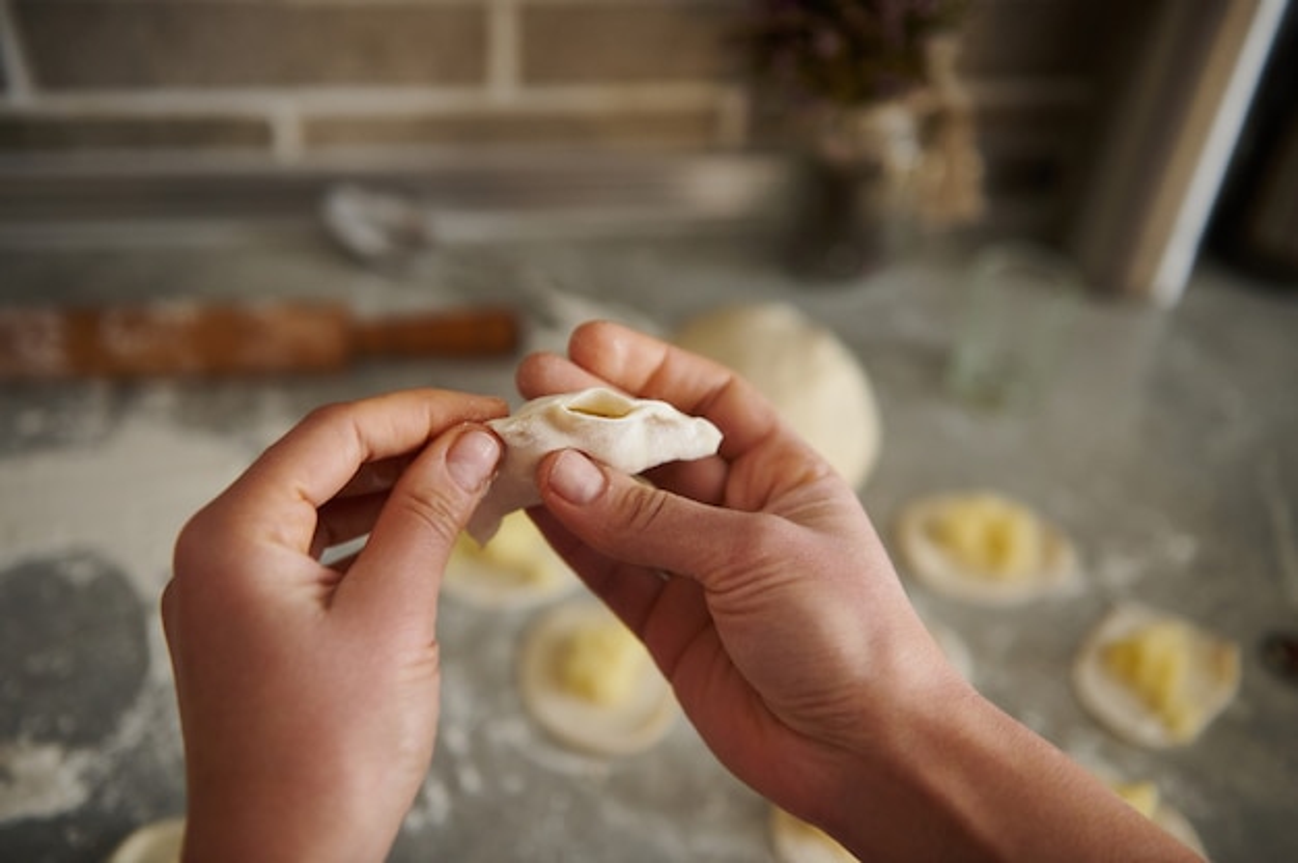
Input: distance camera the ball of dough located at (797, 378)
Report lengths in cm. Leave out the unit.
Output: 72.0
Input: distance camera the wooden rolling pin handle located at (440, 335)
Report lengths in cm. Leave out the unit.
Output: 78.9
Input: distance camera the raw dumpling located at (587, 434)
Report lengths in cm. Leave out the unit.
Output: 52.5
